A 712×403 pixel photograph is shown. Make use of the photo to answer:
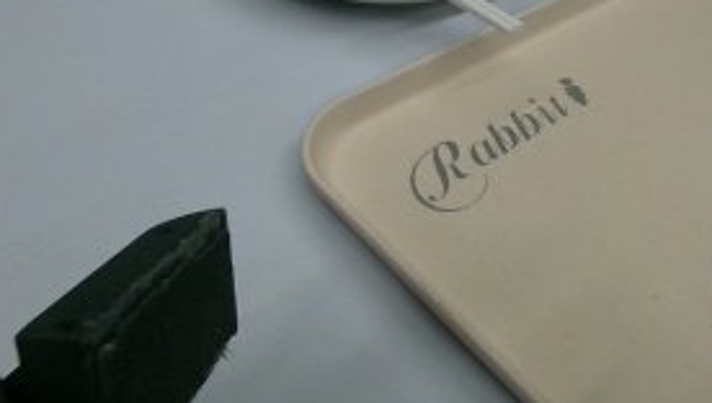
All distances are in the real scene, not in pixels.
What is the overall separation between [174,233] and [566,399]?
121 mm

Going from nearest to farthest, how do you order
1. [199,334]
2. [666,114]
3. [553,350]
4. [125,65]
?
[199,334] → [553,350] → [666,114] → [125,65]

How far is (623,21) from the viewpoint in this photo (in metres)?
0.282

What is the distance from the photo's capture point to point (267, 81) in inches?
10.50

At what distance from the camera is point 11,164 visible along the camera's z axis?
0.239 meters

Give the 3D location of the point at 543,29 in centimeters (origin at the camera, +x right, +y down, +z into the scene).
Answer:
(9.6, -8.8, 27.5)

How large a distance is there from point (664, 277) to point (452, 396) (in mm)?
84

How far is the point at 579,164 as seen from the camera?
0.703 feet

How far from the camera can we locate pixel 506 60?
0.262 meters

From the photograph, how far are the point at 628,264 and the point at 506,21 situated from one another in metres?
0.120

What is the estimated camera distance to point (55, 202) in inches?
8.81

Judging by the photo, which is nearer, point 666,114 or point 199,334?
point 199,334

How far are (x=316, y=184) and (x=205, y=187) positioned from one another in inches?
1.85

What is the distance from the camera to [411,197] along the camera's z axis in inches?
8.17

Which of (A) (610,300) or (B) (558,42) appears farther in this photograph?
(B) (558,42)

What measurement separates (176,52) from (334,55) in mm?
76

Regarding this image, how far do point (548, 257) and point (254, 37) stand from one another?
18.6 cm

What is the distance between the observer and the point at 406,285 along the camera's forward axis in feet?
0.606

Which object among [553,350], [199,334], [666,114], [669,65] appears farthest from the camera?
[669,65]

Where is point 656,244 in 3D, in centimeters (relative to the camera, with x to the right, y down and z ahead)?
(10.6, 1.5, 18.6)

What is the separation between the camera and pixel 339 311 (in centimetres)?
18.0

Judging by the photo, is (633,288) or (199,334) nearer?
(199,334)

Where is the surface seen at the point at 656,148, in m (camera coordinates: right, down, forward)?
(0.124, -0.022, 0.217)
